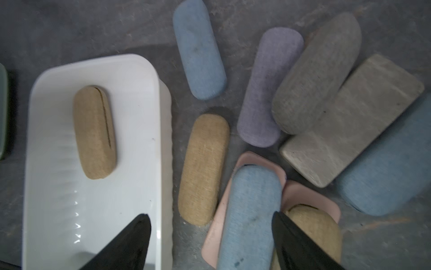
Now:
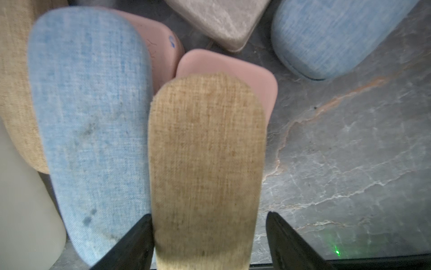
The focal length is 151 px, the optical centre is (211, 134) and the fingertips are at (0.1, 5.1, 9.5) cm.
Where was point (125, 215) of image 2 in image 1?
[254, 266]
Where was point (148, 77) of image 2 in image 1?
[280, 199]
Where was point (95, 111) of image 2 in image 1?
[260, 211]
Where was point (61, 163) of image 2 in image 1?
[237, 230]
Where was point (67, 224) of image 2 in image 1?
[224, 262]
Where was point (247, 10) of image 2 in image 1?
[327, 177]
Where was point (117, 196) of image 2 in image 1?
[254, 254]
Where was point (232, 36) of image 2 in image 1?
[319, 185]
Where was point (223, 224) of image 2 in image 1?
out of view
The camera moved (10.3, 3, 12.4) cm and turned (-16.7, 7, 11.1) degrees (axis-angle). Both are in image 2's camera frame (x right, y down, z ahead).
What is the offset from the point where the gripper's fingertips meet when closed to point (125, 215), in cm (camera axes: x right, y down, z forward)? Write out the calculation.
Match in image 1: (254, 266)
Lens distortion: small
Corrected for the turn = (254, 266) rotated by (16.7, -7, -11.1) degrees = (245, 194)
Disparity in x = 245 - 125 = 120 px
Pixels from centre = 245 - 211 = 34 px
Depth = (focal length · move right - pixels from centre · move ahead) / disparity = (151 · 10.3 - 34 · 12.4) / 120 = (1555.3 - 421.6) / 120 = 1133.7 / 120 = 9.4 cm
Right of the camera ≈ -5.3 cm
Down from the camera ≈ 4.7 cm
Offset = (right, down, depth) - fingertips = (-5.3, 4.7, 9.4) - (0.1, 5.1, 9.5) = (-5.4, -0.4, -0.1) cm
Between the fingers? no
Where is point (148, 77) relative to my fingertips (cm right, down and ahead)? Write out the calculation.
Match in image 1: (280, 199)
Lens distortion: small
Corrected for the turn = (280, 199) rotated by (16.7, -7, -11.1) degrees = (261, 139)
Disparity in x = 261 - 148 = 113 px
Pixels from centre = 261 - 211 = 50 px
Depth = (focal length · move right - pixels from centre · move ahead) / disparity = (151 · 10.3 - 50 · 12.4) / 113 = (1555.3 - 620) / 113 = 935.3 / 113 = 8.3 cm
Right of the camera ≈ -3.5 cm
Down from the camera ≈ -2.9 cm
Offset = (right, down, depth) - fingertips = (-3.5, -2.9, 8.3) - (0.1, 5.1, 9.5) = (-3.6, -8.0, -1.2) cm
Between the fingers? no
